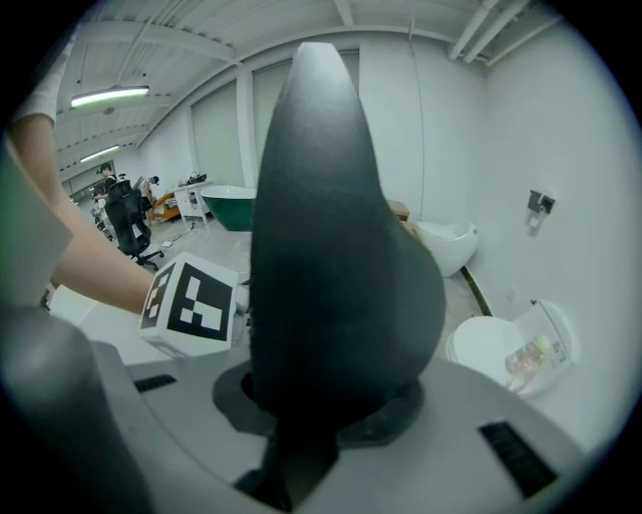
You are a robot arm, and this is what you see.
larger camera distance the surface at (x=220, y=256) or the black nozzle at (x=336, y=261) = the surface at (x=220, y=256)
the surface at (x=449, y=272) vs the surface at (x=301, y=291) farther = the surface at (x=449, y=272)
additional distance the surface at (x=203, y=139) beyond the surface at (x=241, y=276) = 76 centimeters
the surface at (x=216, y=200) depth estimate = 182 centimeters
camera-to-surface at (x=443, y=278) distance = 138 centimeters
